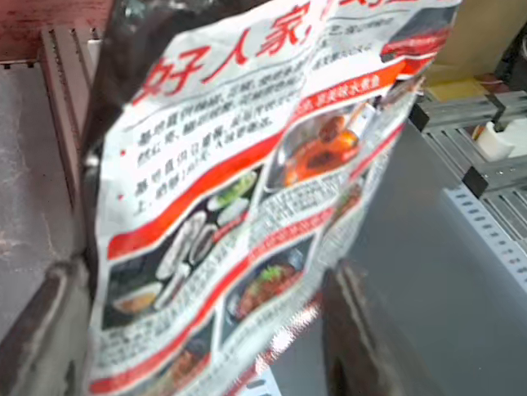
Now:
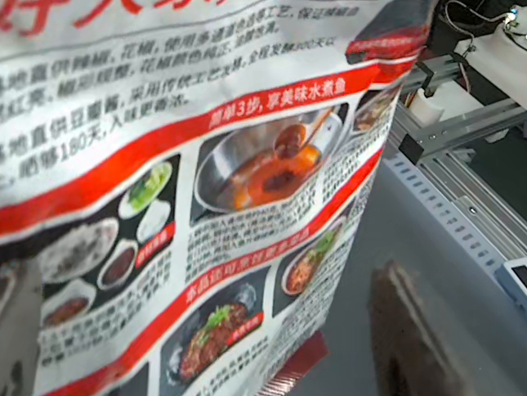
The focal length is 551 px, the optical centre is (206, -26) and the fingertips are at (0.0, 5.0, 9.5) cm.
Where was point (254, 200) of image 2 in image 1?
[300, 176]
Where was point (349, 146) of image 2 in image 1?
[376, 125]
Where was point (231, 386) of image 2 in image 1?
[272, 323]
